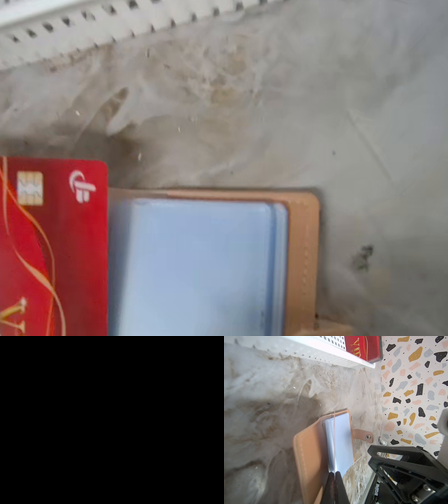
Of the pale blue sleeves seen at (190, 300) and pixel (77, 70), the shallower in depth is the pale blue sleeves seen at (190, 300).
Of pixel (115, 95) and pixel (245, 325), the shallower in depth is pixel (245, 325).
Of pixel (229, 142) and pixel (80, 262), the shallower in depth is pixel (80, 262).
Seen from the camera, pixel (390, 291) lies at a depth of thirteen centimetres.
Relative to the camera, pixel (241, 317) sits at a depth of thirteen centimetres.
Straight-line distance, the pale blue sleeves seen at (190, 300) to pixel (80, 262): four centimetres.
The distance separating pixel (115, 95) and pixel (77, 70) is roughly three centimetres.
